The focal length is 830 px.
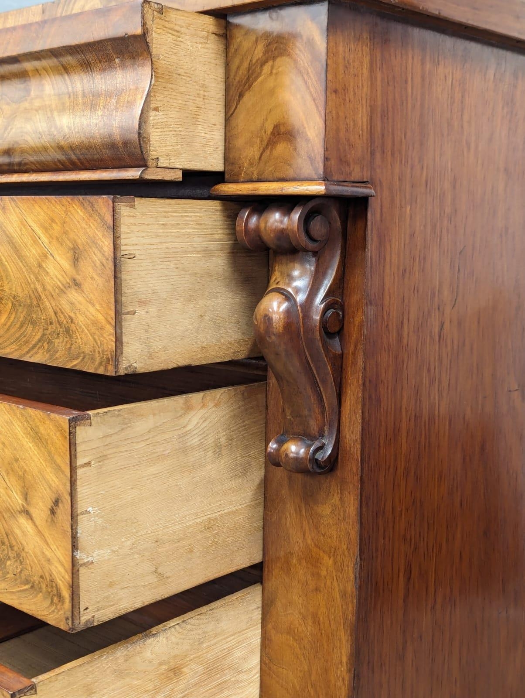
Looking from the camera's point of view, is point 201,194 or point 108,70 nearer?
point 108,70

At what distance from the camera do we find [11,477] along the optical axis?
709mm

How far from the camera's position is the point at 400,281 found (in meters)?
0.78

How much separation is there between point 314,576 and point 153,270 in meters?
0.33

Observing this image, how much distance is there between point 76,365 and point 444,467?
15.7 inches

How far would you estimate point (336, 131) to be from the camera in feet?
2.27

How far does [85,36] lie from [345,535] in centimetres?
50

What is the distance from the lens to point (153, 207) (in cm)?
69

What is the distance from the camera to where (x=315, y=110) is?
68 cm

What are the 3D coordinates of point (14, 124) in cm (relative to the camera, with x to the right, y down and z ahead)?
(-24, -22, 80)

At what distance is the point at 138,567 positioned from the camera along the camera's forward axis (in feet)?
2.36

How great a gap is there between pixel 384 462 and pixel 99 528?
0.28 m

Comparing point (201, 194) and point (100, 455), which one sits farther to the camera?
point (201, 194)

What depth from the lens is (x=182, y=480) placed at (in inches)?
29.7

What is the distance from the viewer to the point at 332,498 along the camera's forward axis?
776 mm

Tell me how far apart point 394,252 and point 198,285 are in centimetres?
19

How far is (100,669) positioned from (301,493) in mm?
240

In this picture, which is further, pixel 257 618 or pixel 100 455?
pixel 257 618

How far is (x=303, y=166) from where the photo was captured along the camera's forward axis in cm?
69

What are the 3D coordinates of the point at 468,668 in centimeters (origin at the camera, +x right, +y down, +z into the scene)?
(23, 36, 93)

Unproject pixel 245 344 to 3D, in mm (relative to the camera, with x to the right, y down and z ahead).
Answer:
(-16, -4, 795)
